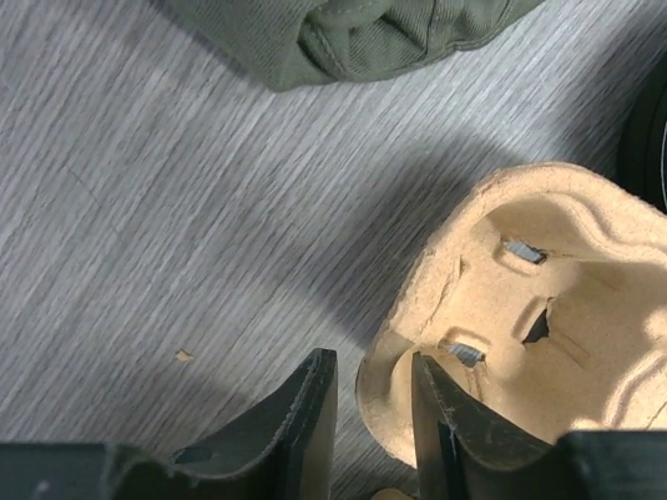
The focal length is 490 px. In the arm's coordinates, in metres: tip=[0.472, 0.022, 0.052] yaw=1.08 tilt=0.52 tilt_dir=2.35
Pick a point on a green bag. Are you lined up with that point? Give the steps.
Green bag: at (292, 43)
Spot straight below the gripper: (372, 361)
Error right in the image ~ -0.018 m
Error up in the image ~ 0.085 m
Image right, in the arm's axes = (cos(yaw), sin(yaw)) = (cos(1.08), sin(1.08)) = (0.471, 0.882)
Image up, in the arm's axes = (-sin(yaw), cos(yaw)) = (-0.882, 0.471)
Move = error right * image right + error up * image up = -0.018 * (0.471, 0.882) + 0.085 * (-0.882, 0.471) = (-0.083, 0.024) m
Goal = tip + move = (0.472, 0.022) + (-0.083, 0.024) = (0.389, 0.046) m
Distance to move = sqrt((-0.083)**2 + 0.024**2) = 0.086 m
Lined up (within 0.02 m)? 0.086 >= 0.02, so no
